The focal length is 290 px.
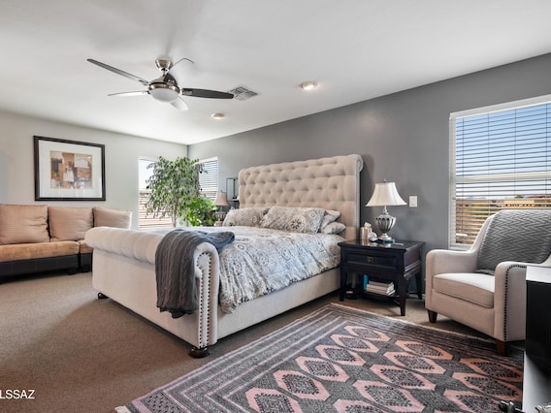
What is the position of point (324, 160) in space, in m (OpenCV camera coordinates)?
(0.67, -0.63, 4.08)

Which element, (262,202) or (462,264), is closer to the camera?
(462,264)

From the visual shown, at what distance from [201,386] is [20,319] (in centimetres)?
216

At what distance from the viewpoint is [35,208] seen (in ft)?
14.1

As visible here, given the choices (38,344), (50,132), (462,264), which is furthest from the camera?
(50,132)

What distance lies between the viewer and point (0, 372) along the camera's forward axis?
1775 mm

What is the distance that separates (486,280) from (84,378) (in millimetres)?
2914

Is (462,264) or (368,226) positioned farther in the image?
(368,226)

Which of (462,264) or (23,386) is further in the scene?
(462,264)

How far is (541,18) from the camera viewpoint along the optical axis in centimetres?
225

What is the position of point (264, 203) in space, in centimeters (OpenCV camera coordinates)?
(-19, -6, 471)

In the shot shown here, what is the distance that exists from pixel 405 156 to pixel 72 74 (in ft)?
12.4

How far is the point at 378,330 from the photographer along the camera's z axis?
8.28 ft

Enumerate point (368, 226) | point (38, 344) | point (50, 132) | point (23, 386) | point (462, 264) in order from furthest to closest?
point (50, 132) > point (368, 226) > point (462, 264) > point (38, 344) > point (23, 386)

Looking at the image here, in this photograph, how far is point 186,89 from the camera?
9.17ft

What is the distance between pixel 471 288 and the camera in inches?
90.4

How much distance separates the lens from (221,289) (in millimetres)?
2097

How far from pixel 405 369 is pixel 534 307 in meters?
0.80

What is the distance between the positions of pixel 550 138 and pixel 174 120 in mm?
4603

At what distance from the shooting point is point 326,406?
1550 millimetres

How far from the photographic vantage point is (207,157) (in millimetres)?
6160

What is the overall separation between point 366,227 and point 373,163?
2.82 feet

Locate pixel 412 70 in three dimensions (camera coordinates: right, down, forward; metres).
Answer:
(1.38, -1.37, 3.03)
